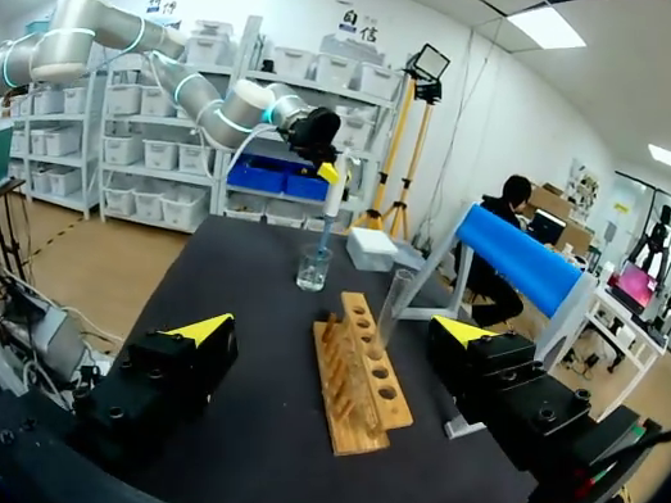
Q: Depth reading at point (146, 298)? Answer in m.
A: 1.30 m
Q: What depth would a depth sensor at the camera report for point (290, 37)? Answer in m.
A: 1.79 m
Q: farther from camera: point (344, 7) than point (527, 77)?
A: no
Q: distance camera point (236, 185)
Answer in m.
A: 1.83 m
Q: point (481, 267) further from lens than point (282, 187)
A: no
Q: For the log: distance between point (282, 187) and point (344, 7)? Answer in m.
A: 1.80 m
